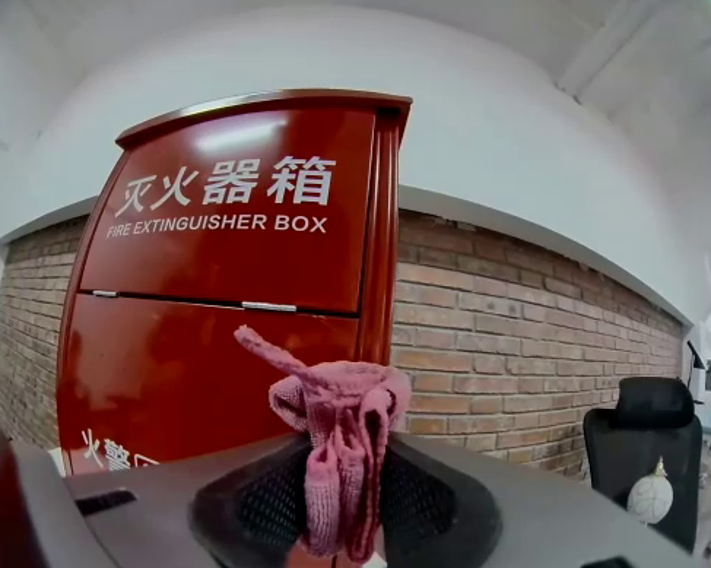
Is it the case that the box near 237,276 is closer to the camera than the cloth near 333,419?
no
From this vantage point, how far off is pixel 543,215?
570 millimeters
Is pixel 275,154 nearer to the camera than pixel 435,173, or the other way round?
pixel 275,154
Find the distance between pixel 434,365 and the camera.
549 millimeters
